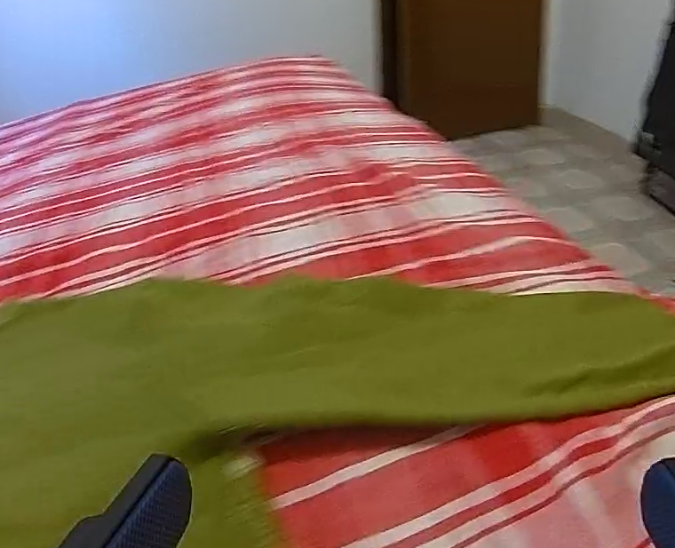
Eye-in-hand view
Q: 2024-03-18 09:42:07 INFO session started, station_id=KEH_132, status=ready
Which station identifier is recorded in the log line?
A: The recorded station identifier is KEH_132.
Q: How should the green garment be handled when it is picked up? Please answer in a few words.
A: Grip gently, avoiding stretching it.
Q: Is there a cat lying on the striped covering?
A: No, there is no cat.
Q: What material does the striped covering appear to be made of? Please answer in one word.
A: Fabric
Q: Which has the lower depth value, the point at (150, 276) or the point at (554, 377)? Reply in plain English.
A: The closer one is the point at (554, 377).
